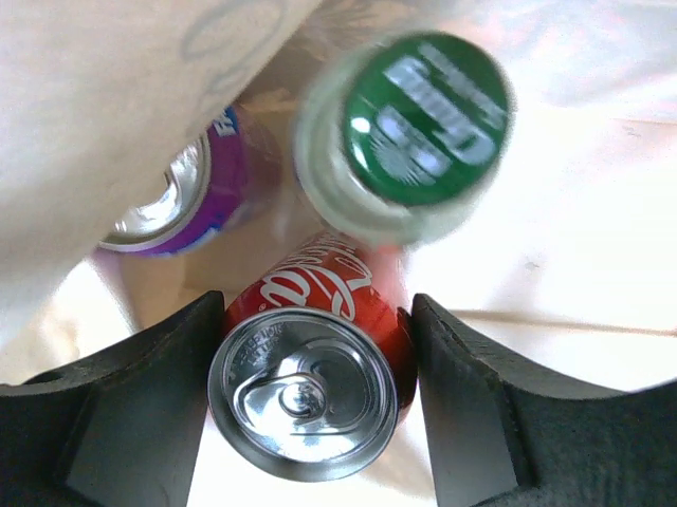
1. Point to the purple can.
(180, 201)
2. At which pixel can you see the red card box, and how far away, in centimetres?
This image doesn't seem to have a red card box in it.
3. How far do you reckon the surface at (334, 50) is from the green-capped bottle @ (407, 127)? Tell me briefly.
Roughly 17.5 cm.
